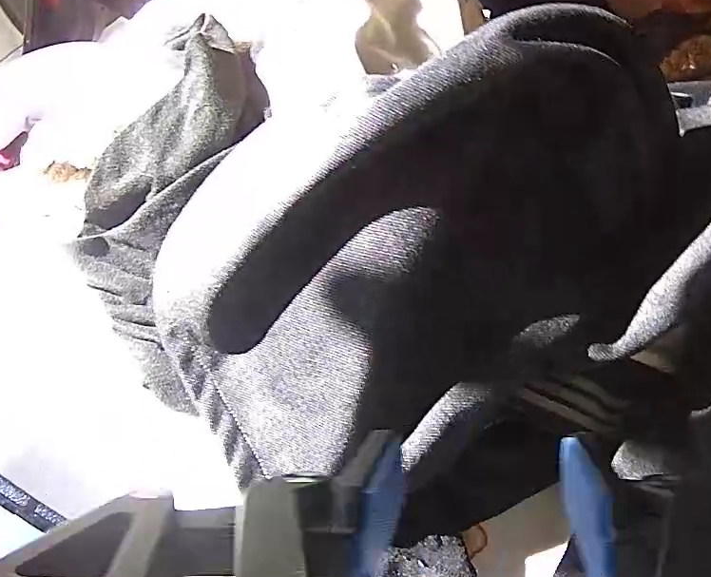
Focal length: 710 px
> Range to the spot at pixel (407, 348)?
The depth is 0.322 m.
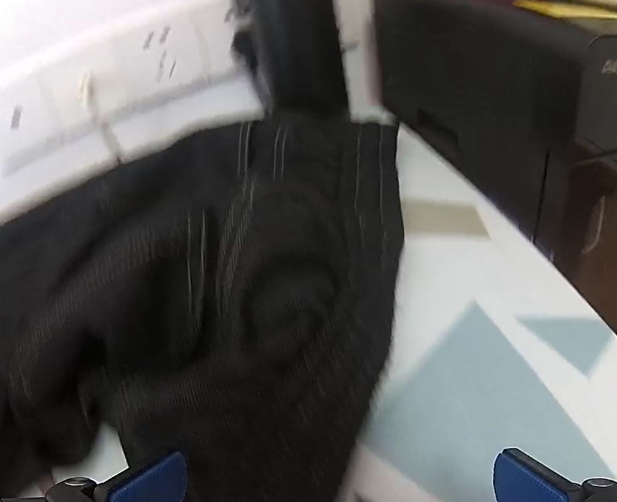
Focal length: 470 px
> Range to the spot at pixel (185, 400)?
The depth is 0.180 m.
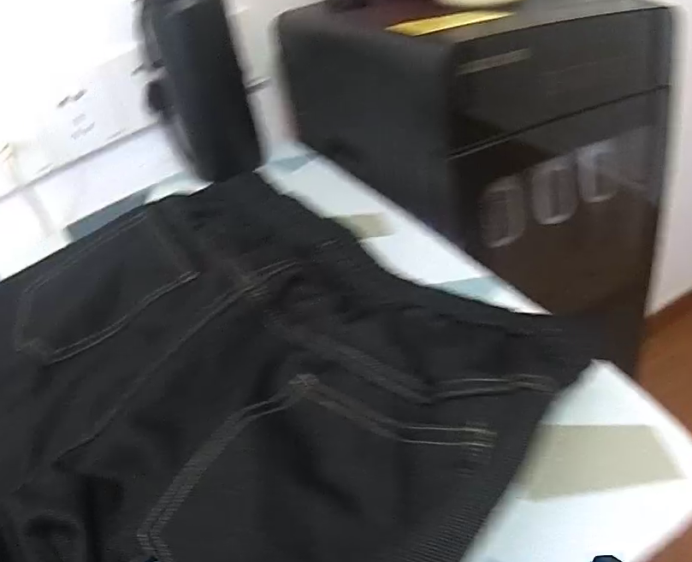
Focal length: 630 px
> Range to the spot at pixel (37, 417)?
The depth is 0.399 m.
